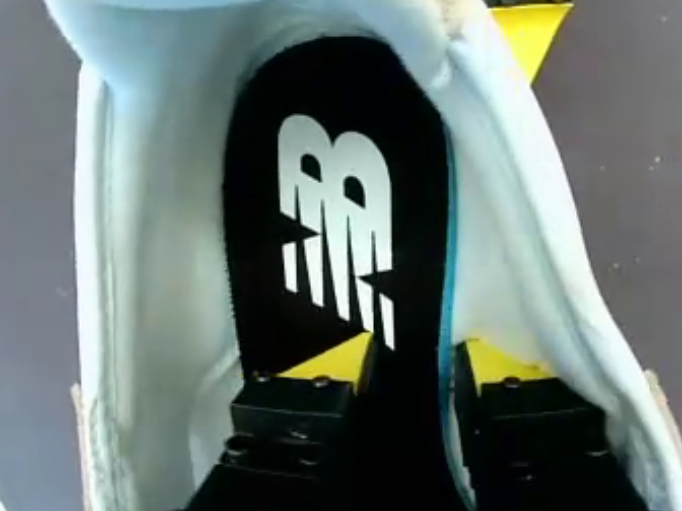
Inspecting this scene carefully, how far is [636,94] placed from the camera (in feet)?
0.368

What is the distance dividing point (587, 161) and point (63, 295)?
239mm

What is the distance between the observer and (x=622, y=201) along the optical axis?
4.67 inches

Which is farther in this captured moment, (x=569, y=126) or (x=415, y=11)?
(x=569, y=126)

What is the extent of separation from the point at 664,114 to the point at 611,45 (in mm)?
31

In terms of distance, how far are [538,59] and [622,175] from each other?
0.218 ft

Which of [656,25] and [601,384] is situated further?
[656,25]

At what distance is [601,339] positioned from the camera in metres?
0.070

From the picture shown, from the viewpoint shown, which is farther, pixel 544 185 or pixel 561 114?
pixel 561 114

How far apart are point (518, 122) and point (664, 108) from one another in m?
0.097

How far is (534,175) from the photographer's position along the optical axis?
66 mm

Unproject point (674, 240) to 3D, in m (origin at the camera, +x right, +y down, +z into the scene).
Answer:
(0.113, 0.000, 0.115)

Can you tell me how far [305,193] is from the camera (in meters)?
0.127

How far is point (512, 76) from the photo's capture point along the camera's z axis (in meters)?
0.062

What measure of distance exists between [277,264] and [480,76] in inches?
3.49

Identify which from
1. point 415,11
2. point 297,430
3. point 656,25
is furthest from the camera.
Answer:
point 656,25

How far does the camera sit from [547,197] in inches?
2.65

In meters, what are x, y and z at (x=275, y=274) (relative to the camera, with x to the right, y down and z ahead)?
(-0.021, 0.006, 0.134)

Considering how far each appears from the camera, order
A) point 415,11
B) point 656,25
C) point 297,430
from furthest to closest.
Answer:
point 656,25
point 297,430
point 415,11

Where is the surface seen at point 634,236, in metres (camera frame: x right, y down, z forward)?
(0.097, -0.003, 0.119)

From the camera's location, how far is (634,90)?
0.368 feet

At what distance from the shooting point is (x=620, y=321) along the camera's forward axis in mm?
124
